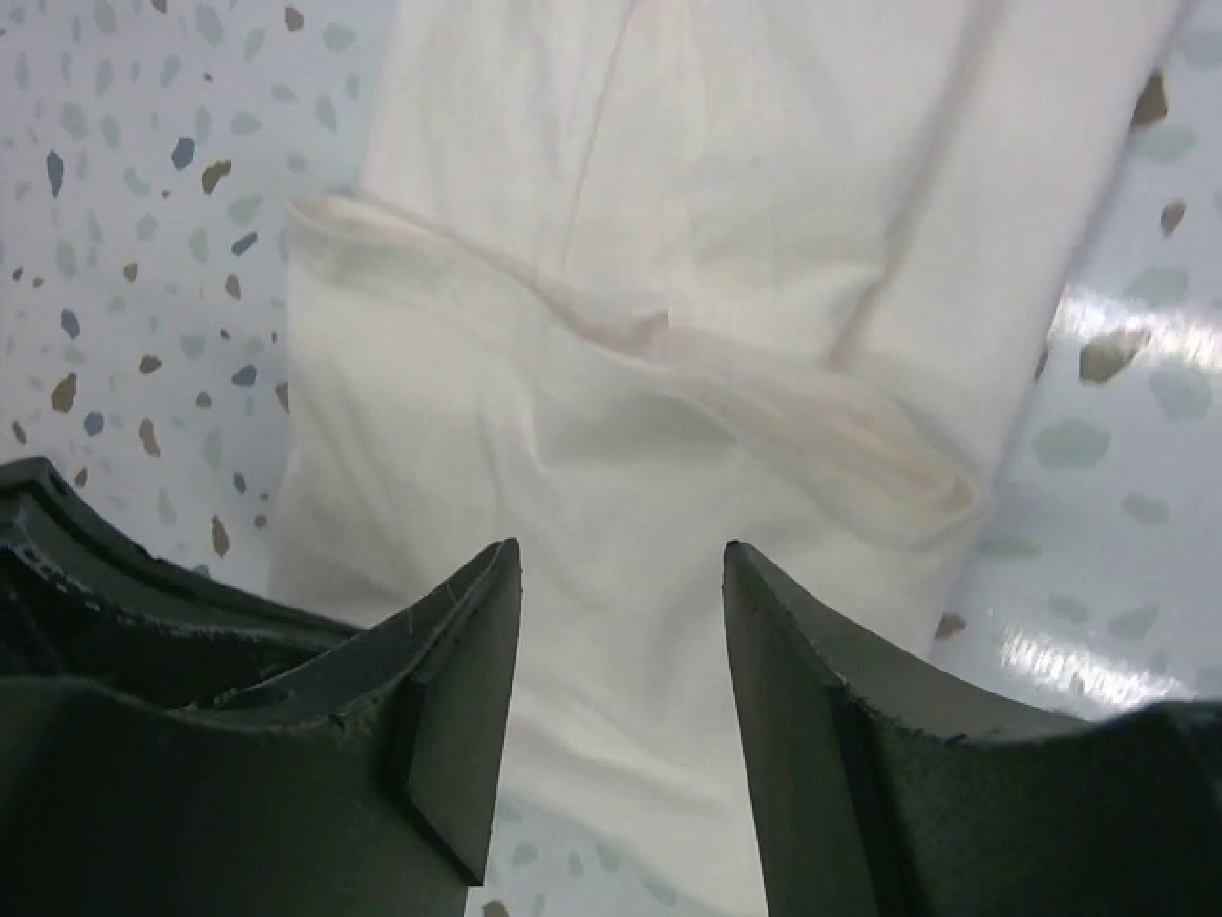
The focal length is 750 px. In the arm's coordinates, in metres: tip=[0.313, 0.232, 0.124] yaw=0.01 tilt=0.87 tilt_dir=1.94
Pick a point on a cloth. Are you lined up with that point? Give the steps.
Cloth: at (631, 383)
Where the gripper would land if it went straight down: (746, 501)
Error right in the image ≈ -0.030 m
Error up in the image ≈ 0.038 m
Image right, in the arm's axes = (cos(yaw), sin(yaw)) = (cos(0.01), sin(0.01)) = (1.000, 0.010)
Image up, in the arm's axes = (-sin(yaw), cos(yaw)) = (-0.010, 1.000)
Move = error right · image right + error up · image up = -0.030 · (1.000, 0.010) + 0.038 · (-0.010, 1.000) = (-0.030, 0.038) m
Target = tip + move = (0.313, 0.232) + (-0.030, 0.038) = (0.283, 0.270) m
Length of the move = √((-0.030)² + 0.038²) = 0.048 m
Lined up (within 0.02 m)? 0.048 ≥ 0.02, so no
